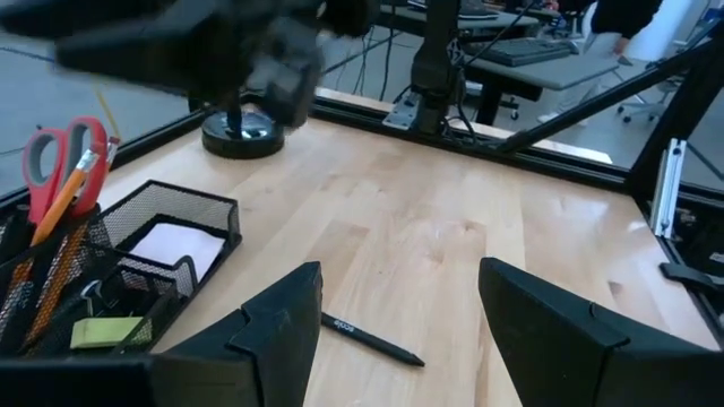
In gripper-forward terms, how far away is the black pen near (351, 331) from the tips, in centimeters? 16.4 centimeters
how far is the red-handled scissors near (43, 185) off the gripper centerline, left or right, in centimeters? Left by 24.4 centimeters
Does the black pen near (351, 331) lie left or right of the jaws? Left
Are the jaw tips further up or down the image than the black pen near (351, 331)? Up
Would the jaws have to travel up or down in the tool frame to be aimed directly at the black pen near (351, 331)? Down
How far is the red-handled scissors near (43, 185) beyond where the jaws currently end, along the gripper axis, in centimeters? 15.5 centimeters
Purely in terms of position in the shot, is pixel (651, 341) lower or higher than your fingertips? Lower
